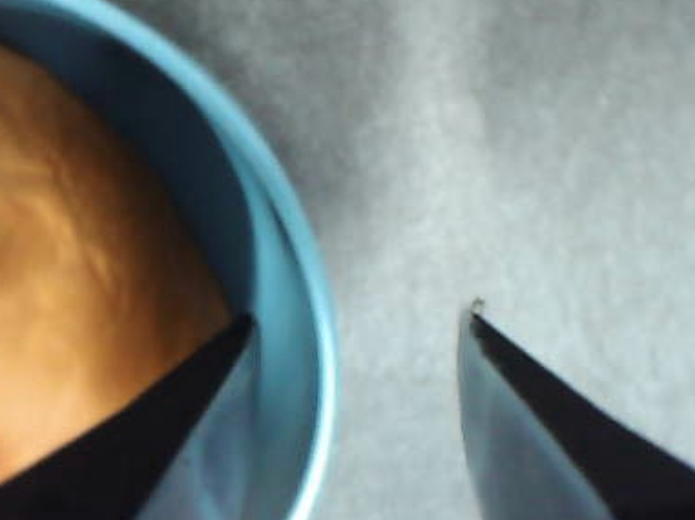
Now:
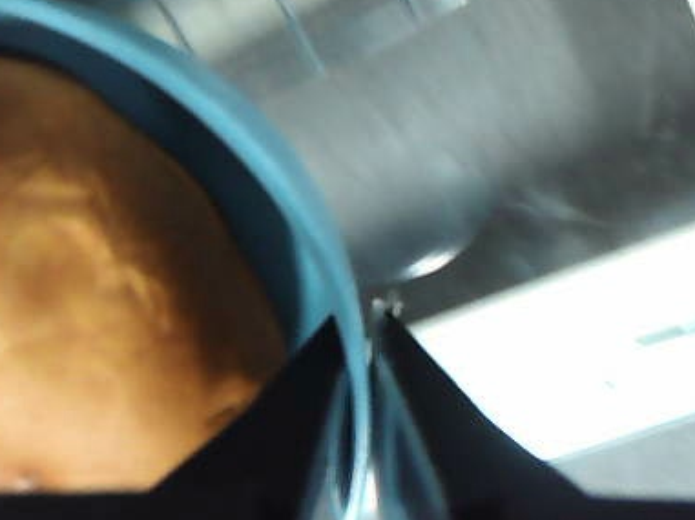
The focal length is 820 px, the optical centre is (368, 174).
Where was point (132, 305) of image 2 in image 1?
moved
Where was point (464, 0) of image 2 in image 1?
out of view
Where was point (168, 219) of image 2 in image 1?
moved
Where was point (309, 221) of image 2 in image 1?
moved
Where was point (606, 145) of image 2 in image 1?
out of view
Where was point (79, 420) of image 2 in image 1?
moved
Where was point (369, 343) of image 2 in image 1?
on the gripper
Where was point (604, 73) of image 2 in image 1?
out of view
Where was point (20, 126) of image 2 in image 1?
moved
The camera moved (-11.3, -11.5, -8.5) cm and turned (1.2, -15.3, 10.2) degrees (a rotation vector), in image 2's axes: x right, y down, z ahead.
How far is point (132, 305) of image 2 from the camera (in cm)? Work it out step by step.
Match in image 1: it moved, so can't triangulate
Depth ≈ 11.9 cm
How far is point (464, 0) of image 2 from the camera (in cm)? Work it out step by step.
Match in image 1: out of view, so can't triangulate
Depth ≈ 23.5 cm
